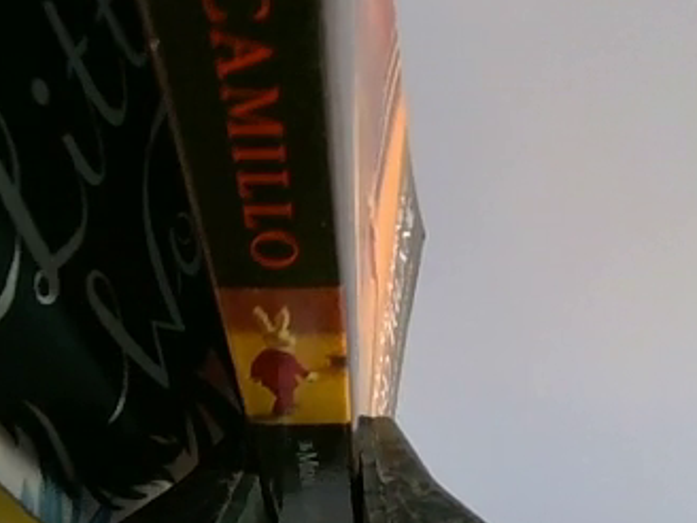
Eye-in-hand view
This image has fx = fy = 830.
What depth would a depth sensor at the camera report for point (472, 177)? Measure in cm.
The depth is 48.1 cm.
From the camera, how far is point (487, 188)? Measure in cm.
About 48.4 cm.
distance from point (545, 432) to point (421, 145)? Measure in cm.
I'd say 26.0 cm.
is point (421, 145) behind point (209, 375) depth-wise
yes
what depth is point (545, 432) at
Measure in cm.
Approximately 61.4 cm.
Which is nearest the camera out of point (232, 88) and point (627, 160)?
Closer: point (232, 88)
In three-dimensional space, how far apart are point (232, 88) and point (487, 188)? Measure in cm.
About 42.5 cm, straight-line.
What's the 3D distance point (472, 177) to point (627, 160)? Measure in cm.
I get 8.5 cm.
